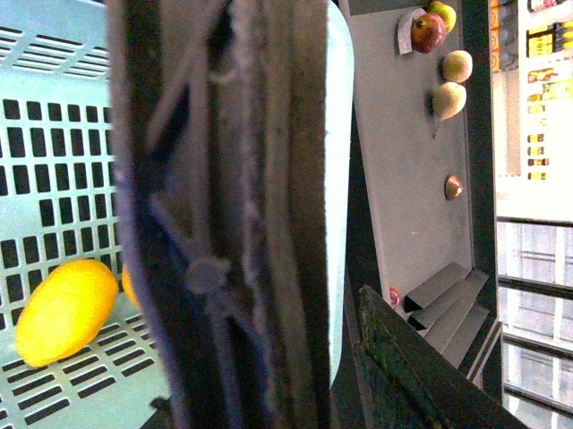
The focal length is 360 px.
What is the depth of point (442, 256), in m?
1.04
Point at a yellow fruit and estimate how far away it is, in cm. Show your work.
Position in the image: (67, 313)
Opposite edges: (37, 285), (92, 340)
Span in pixels = sqrt((92 - 37)^2 + (340 - 285)^2) = 78 px
Real span ≈ 6.0 cm
Distance from the camera = focal length * real span / span in pixels = 360 * 6.0 / 78 = 27.7 cm
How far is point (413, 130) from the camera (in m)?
0.85
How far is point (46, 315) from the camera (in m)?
0.27
